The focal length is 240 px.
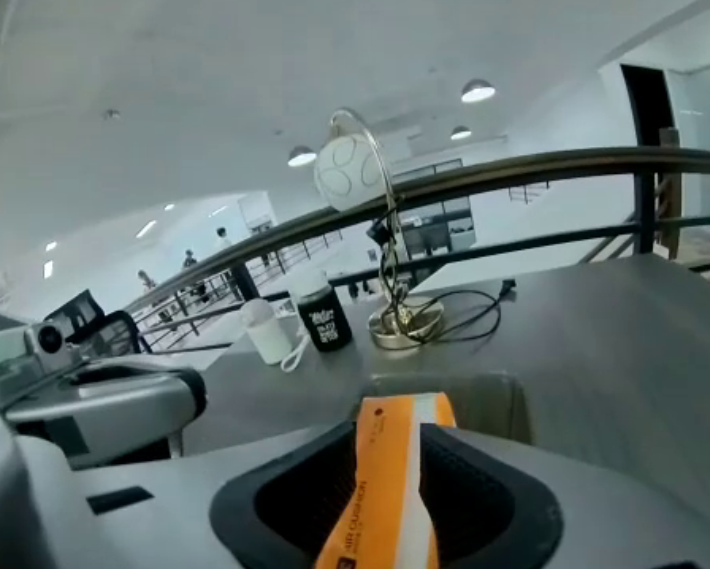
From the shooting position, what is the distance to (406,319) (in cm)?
43.0

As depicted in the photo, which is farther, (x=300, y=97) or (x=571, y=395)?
(x=300, y=97)

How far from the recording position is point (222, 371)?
21.05 inches

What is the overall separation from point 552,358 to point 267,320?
48.8cm

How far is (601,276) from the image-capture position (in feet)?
1.13

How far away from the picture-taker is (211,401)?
42.9cm

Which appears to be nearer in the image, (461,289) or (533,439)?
(533,439)

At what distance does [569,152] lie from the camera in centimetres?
43.6

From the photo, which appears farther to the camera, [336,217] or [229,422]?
[336,217]

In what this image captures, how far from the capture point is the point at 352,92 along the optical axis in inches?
146.20

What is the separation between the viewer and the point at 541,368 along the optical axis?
235 mm

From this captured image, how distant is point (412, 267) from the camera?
0.70 metres

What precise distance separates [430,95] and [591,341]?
5499 millimetres

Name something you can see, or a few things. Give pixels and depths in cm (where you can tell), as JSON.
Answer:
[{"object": "orange tissue pack", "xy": [379, 539]}, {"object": "holder", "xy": [503, 409], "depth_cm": 21.1}]

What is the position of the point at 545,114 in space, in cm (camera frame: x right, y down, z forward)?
(317.6, -308.1, 299.2)

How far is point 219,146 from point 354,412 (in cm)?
487.1

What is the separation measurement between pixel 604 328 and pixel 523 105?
5.54m

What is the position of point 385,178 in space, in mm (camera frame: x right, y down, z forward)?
(38, -138, 299)
